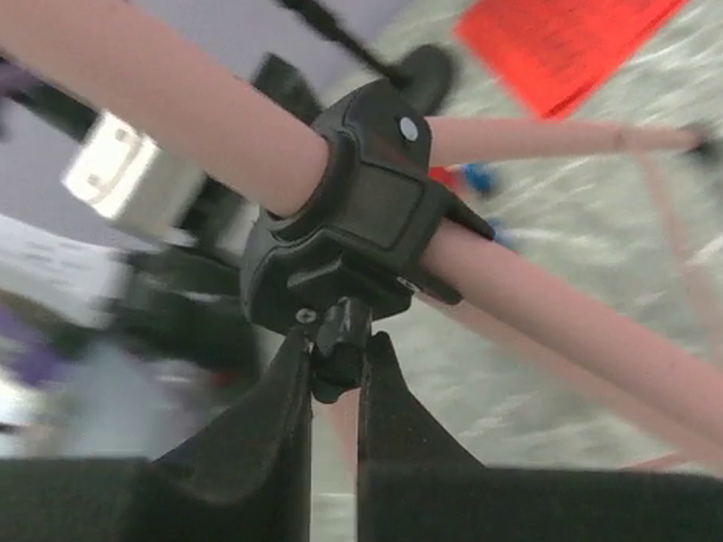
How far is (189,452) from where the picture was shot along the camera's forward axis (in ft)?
0.269

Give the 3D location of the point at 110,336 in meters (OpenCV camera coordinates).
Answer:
(-0.225, 0.059, 0.605)

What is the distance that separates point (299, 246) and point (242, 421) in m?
0.050

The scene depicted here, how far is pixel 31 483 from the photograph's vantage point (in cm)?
3.4

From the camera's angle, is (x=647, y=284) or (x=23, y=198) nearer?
(x=647, y=284)

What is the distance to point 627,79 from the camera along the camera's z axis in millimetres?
465

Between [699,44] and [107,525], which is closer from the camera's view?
[107,525]

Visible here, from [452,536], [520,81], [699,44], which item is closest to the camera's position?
[452,536]

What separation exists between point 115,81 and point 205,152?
0.019 m

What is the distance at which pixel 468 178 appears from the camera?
0.519 meters

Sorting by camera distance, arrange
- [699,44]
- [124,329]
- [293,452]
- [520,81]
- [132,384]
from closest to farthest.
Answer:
[293,452] < [699,44] < [520,81] < [124,329] < [132,384]

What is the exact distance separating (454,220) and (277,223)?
36 mm

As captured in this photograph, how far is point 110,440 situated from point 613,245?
0.663 m

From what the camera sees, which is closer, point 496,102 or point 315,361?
point 315,361

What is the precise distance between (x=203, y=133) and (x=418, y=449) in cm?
6.9

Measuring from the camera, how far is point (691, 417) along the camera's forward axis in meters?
0.133

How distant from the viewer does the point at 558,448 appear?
1.261 feet

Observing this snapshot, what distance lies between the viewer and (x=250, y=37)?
0.786 m

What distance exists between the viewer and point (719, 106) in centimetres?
40.2

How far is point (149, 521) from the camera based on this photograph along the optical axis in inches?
1.47

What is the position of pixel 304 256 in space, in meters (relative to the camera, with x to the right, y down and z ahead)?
(-0.012, -0.003, 0.136)

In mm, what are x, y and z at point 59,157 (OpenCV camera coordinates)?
(-378, -143, 839)

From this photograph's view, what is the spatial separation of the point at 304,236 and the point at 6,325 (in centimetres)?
103.2
